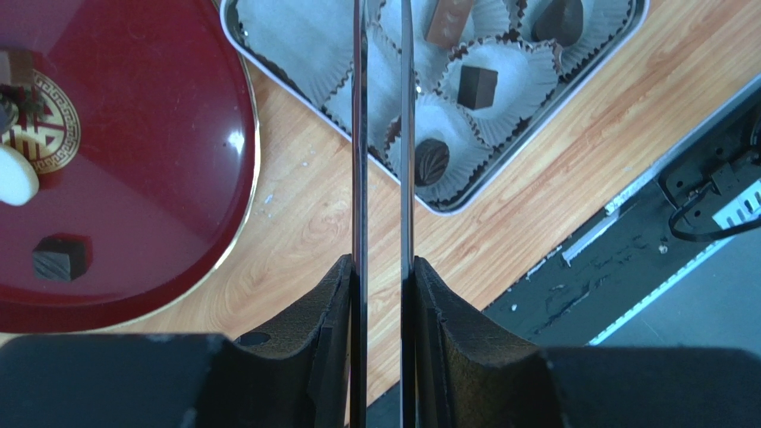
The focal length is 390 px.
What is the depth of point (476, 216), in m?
0.322
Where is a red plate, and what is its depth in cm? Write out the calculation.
Position in the image: (138, 144)
Endpoints: (34, 166), (257, 166)
Size in pixels = 257 - 34 = 223 px
True size ≈ 14.8 cm
Depth = focal length * true size / size in pixels = 390 * 14.8 / 223 = 25.9 cm
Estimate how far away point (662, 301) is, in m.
0.384
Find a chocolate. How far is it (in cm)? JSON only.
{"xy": [559, 25], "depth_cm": 24.7}
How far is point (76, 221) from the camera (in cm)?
27.2
